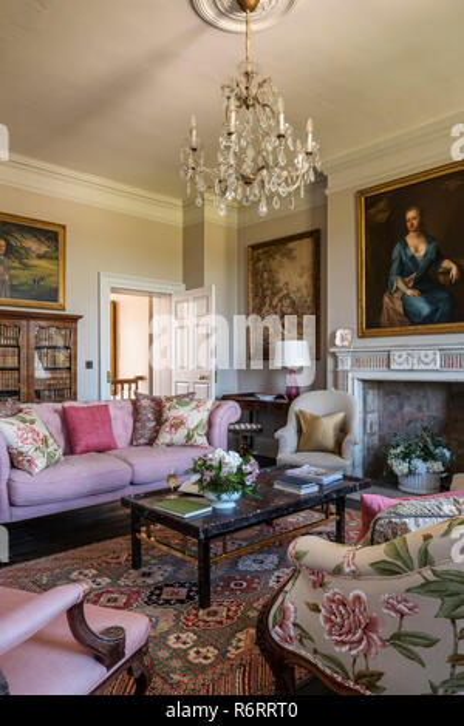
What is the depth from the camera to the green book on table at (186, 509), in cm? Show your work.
Edge pixels: (154, 504), (212, 510)
True span across the view ~ 29.4 cm
Apparent span = sqrt((212 - 154)**2 + (510 - 504)**2) = 58 px
Focal length ~ 490 px
Distance from the camera = focal length * true span / apparent span = 490 * 29.4 / 58 = 248.4 cm
